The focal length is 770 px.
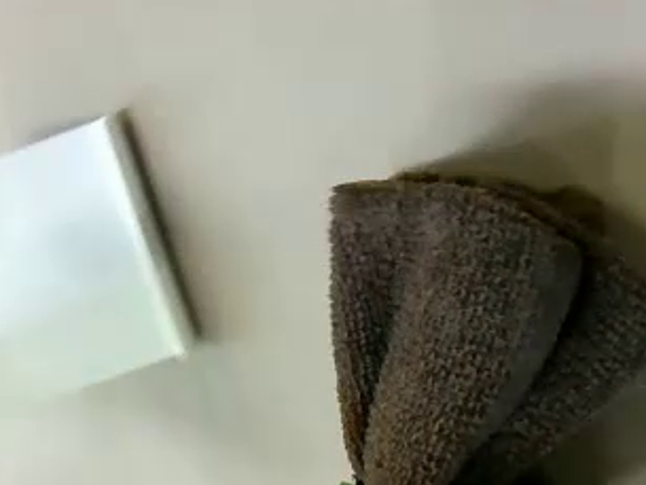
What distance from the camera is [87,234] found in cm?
28.7

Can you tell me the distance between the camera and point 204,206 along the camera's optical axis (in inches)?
11.54

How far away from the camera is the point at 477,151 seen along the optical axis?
0.664 feet

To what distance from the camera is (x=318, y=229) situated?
254 millimetres

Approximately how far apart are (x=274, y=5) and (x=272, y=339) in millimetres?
126

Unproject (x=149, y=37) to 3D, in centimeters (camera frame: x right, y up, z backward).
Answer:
(-6.4, 7.8, -28.0)

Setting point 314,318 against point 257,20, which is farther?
point 314,318

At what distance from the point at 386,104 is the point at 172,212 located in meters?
0.122

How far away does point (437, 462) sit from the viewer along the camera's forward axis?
0.403 feet

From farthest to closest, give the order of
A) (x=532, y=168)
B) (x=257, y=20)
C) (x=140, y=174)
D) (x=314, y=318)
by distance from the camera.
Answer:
(x=140, y=174)
(x=314, y=318)
(x=257, y=20)
(x=532, y=168)

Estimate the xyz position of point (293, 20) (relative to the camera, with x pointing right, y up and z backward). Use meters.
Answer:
(-0.008, 0.068, -0.230)

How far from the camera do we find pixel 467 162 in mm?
206

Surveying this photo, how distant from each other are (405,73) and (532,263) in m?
0.092

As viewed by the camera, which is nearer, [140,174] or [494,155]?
[494,155]

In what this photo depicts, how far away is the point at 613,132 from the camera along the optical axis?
17.5 cm

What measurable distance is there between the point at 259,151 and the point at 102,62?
93mm

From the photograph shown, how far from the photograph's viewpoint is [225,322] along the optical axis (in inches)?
12.19

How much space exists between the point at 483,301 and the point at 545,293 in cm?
1.2

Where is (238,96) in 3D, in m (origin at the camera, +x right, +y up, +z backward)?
(-0.028, 0.050, -0.258)

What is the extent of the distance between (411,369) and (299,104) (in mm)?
130

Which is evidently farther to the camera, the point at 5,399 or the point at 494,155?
the point at 5,399

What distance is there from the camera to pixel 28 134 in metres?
0.373

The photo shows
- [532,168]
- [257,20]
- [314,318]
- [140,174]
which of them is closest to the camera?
[532,168]
